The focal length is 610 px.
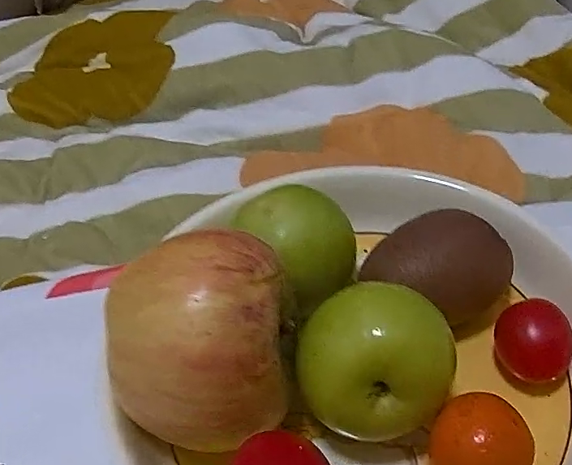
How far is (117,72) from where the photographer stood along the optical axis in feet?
2.60

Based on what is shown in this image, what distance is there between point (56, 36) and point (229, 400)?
88.5 centimetres

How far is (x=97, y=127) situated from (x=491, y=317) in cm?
64.2

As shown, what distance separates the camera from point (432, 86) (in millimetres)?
702

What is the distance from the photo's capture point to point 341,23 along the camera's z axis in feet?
2.91

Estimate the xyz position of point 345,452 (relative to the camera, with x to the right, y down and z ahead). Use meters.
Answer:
(0.021, 0.078, 0.205)

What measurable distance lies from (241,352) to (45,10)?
42.75 inches

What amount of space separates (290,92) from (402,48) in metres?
0.16

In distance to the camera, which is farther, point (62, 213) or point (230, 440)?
point (62, 213)

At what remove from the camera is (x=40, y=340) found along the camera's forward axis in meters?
0.27

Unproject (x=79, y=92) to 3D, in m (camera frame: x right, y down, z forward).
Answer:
(-0.282, -0.202, 0.792)

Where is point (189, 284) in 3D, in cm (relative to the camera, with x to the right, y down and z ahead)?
(-2.8, 1.5, 17.7)

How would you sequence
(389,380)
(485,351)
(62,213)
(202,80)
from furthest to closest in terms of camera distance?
(202,80)
(62,213)
(485,351)
(389,380)

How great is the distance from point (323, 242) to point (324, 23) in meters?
0.75

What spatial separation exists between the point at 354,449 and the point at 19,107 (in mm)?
762

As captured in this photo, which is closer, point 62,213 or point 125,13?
point 62,213

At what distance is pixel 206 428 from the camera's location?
0.577ft

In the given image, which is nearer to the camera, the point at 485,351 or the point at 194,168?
the point at 485,351

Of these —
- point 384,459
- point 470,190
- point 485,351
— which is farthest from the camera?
point 470,190

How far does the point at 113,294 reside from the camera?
18.7 cm

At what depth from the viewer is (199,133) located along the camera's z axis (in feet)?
2.31

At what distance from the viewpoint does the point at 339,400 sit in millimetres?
182

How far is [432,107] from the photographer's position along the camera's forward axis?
26.87 inches
